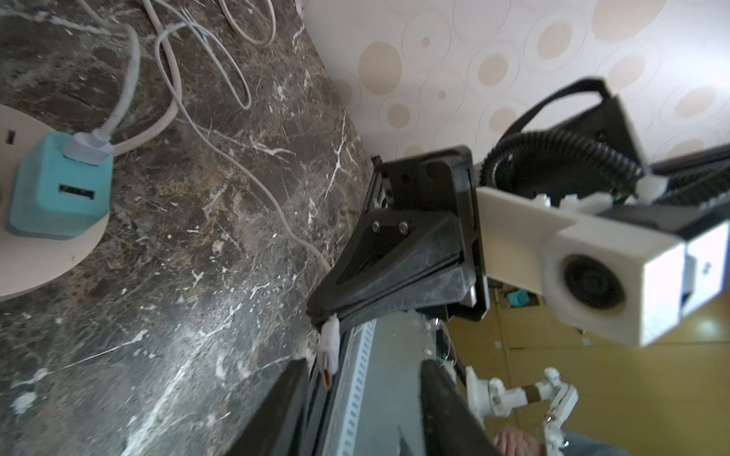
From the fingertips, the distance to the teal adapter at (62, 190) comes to 6 inches.
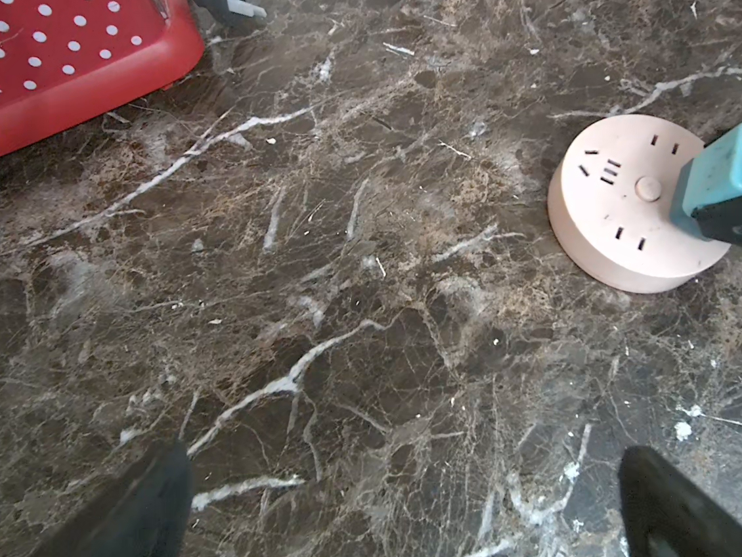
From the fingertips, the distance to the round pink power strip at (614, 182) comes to 9 inches.
